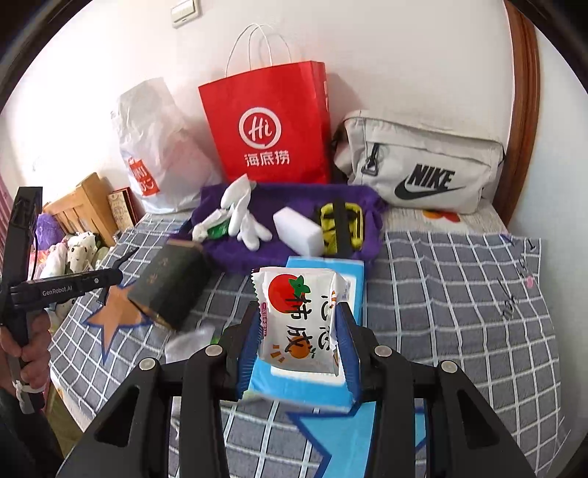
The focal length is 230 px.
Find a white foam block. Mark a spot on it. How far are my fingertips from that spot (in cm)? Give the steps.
Where the fingertips would meet: at (300, 312), depth ≈ 12.9 cm
White foam block: at (298, 230), depth ≈ 30.9 cm
Ahead = object depth - fingertip depth = 30.9 - 12.9 = 18.0 cm
Right of the fingertips ≈ -0.2 cm
Down from the fingertips ≈ -6.4 cm
Distance = sqrt(ahead^2 + right^2 + down^2) = sqrt(18.0^2 + (-0.2)^2 + (-6.4)^2) = 19.1 cm
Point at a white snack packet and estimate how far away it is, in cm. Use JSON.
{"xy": [300, 318], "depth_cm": 11.2}
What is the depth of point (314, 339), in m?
0.108
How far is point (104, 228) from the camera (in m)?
0.734
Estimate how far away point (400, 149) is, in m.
0.341
